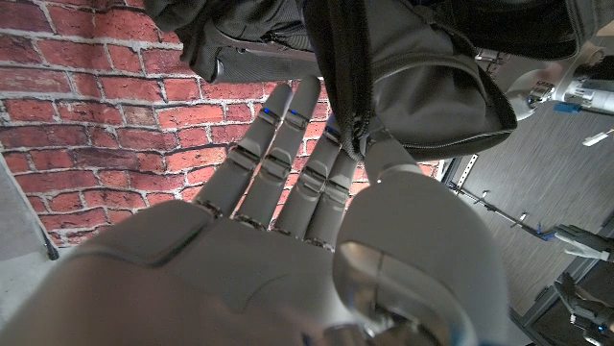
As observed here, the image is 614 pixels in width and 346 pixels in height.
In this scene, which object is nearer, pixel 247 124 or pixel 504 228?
pixel 247 124

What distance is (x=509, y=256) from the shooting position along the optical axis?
1.72 metres

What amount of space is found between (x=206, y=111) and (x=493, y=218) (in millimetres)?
2248

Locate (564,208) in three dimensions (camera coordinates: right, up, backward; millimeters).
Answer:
(1697, -171, -1427)

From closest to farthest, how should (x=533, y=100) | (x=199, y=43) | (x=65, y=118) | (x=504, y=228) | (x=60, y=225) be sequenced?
1. (x=199, y=43)
2. (x=533, y=100)
3. (x=65, y=118)
4. (x=60, y=225)
5. (x=504, y=228)

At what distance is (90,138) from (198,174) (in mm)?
314

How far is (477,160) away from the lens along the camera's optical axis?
1.91m

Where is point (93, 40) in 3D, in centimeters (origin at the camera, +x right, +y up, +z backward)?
(-57.6, 34.1, -56.5)

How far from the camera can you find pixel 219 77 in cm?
27.7

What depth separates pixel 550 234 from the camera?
149.1cm

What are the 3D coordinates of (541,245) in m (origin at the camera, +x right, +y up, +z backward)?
(1.672, -0.436, -1.546)

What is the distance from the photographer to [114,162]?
2.280ft

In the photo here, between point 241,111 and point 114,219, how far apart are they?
0.59 metres

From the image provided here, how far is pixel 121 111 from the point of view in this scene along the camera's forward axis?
630mm

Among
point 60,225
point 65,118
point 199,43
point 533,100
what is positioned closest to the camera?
point 199,43

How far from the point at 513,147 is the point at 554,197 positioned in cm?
40.8

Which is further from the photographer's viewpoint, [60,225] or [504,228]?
[504,228]

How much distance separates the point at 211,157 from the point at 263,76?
1.684ft

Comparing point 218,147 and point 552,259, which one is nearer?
point 218,147

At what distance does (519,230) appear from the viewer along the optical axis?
1.66m

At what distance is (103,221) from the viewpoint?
0.77 meters

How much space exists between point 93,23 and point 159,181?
418 millimetres

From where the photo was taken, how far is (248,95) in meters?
0.71
